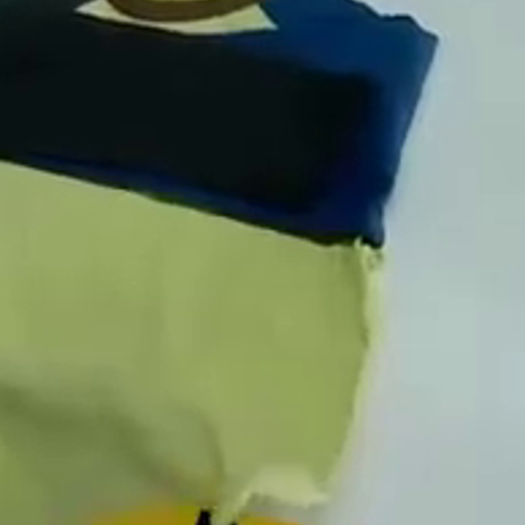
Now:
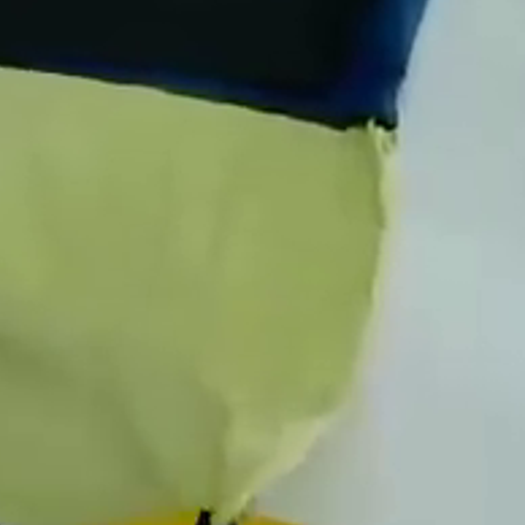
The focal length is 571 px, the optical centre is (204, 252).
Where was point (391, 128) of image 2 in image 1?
[377, 246]
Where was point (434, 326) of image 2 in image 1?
[411, 439]
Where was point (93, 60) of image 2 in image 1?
[84, 159]
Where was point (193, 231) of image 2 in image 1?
[180, 342]
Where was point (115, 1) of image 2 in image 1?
[107, 96]
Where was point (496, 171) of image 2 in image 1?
[478, 284]
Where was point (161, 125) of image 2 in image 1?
[150, 232]
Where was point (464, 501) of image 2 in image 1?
out of view
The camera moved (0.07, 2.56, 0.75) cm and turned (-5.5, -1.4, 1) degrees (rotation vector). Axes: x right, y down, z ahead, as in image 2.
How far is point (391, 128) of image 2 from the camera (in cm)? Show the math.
In image 1: (377, 246)
Lens distortion: too large to triangulate
Depth by eye ≈ 24.4 cm
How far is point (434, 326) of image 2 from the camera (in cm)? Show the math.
In image 1: (411, 439)
Lens distortion: too large to triangulate
Depth by eye ≈ 21.2 cm
